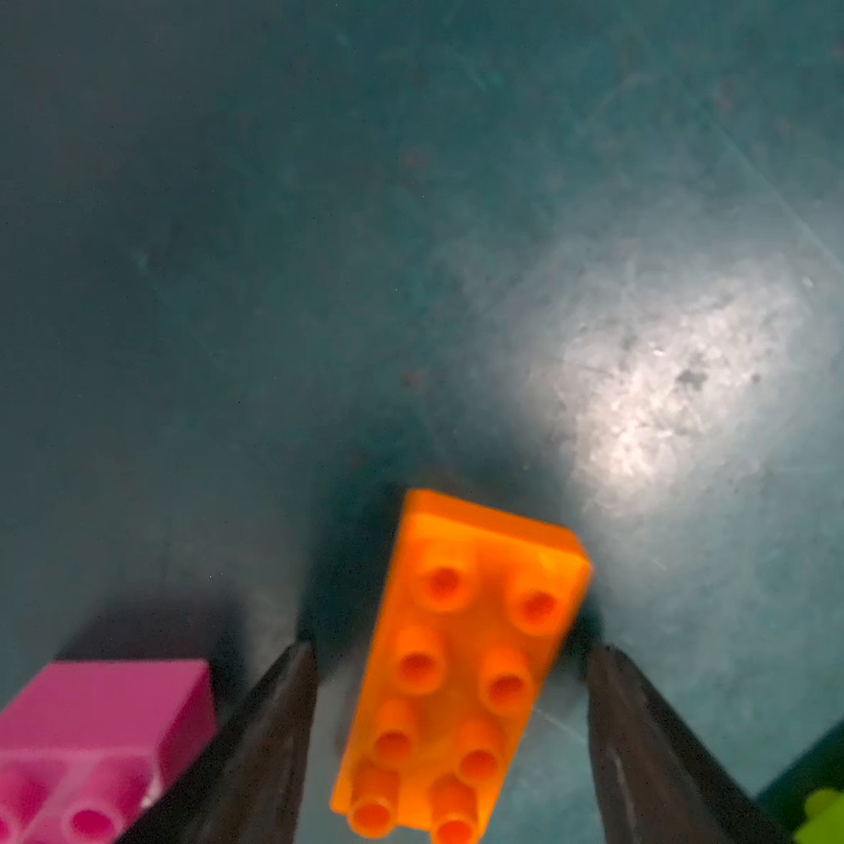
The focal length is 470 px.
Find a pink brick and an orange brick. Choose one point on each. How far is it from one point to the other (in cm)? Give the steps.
Pink brick: at (105, 728), depth ≈ 7.4 cm
Orange brick: at (489, 575), depth ≈ 7.5 cm
Offset across the image ≈ 6.5 cm
Depth offset = 7.5 − 7.4 = 0.1 cm
Straight-line distance = √(offset across the image² + depth offset²) = √(6.5² + 0.1²) = 6.5 cm
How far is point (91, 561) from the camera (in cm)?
8.4
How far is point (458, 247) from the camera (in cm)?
7.3
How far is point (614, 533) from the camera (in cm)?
8.7
